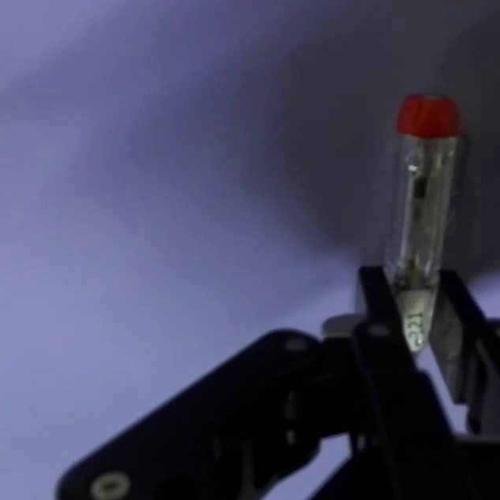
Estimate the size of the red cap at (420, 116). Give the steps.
Actual size: about 1.5 cm
Edges: (398, 116), (458, 116)
Size in pixels = 458 - 398 = 60 px
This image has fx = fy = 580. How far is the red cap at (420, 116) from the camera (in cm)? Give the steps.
Depth = focal length * actual size / size in pixels = 580 * 1.5 / 60 = 14.5 cm
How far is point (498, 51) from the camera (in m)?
0.155
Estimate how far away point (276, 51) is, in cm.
15.6
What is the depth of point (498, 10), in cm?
15.1
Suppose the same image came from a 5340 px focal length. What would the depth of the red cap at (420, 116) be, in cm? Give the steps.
Depth = focal length * actual size / size in pixels = 5340 * 1.5 / 60 = 133.5 cm
